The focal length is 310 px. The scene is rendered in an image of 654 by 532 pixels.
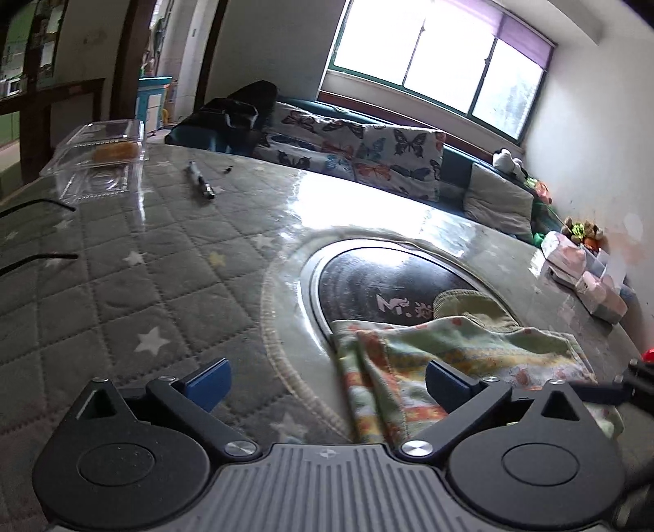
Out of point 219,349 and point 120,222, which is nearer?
point 219,349

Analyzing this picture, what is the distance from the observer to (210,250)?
0.271m

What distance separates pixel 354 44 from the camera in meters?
2.040

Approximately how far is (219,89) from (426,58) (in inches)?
72.46

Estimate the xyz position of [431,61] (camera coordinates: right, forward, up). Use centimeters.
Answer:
(93.2, 209.6, 206.9)

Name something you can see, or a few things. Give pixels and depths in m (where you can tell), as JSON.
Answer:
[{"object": "quilted grey star-print cover", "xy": [123, 287], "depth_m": 0.201}, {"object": "small patterned garment", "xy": [458, 360]}, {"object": "dark round hob", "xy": [393, 278], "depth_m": 0.323}, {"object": "clear plastic box", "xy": [102, 160]}, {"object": "pen", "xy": [200, 180], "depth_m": 0.369}, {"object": "butterfly throw", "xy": [360, 152], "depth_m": 1.724}]

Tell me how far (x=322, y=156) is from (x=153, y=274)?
62.52 inches

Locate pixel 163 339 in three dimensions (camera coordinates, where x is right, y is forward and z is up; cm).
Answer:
(-11.1, 17.9, -3.5)

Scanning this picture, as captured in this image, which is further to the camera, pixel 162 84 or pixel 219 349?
pixel 162 84

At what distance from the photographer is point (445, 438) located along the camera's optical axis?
6.5 centimetres

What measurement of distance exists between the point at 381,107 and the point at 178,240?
2361 mm

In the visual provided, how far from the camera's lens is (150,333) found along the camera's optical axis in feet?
0.589

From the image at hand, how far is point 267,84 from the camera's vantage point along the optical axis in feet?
4.934

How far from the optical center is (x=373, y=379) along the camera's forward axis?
0.193m

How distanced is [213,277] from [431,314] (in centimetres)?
20.9

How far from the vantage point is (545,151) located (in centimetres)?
210.7

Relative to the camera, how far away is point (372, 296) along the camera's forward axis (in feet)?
0.943

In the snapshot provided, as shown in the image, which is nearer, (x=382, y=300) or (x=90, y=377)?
(x=90, y=377)
